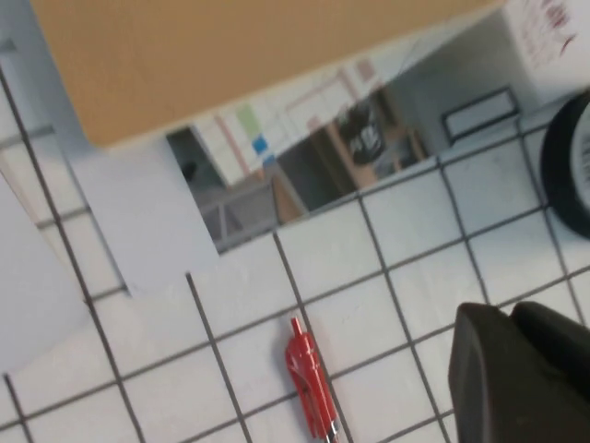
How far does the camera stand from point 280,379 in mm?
281

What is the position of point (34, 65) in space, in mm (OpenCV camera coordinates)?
(-121, -75, 262)

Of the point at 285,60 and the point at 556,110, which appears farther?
the point at 556,110

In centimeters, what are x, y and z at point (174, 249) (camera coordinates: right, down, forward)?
(-5.9, 1.1, 27.3)

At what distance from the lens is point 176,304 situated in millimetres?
274

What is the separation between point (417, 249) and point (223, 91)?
126 millimetres

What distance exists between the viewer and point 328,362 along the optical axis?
285mm

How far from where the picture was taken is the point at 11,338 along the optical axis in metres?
0.264

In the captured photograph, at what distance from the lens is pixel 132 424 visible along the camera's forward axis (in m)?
0.271

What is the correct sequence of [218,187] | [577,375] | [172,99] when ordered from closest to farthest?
[577,375] → [172,99] → [218,187]

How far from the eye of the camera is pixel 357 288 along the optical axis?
11.29 inches

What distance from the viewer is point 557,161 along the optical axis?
0.294m

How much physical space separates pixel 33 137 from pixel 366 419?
0.212 metres

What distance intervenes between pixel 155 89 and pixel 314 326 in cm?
13.7

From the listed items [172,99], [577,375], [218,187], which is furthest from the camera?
[218,187]

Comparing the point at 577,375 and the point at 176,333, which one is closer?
the point at 577,375

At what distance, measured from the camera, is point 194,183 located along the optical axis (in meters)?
0.273

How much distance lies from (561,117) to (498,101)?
0.114ft

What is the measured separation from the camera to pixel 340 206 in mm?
285

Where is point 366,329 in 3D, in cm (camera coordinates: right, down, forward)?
(3.6, 5.3, 28.7)

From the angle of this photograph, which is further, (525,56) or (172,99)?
(525,56)

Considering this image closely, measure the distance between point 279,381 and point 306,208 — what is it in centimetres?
8.8
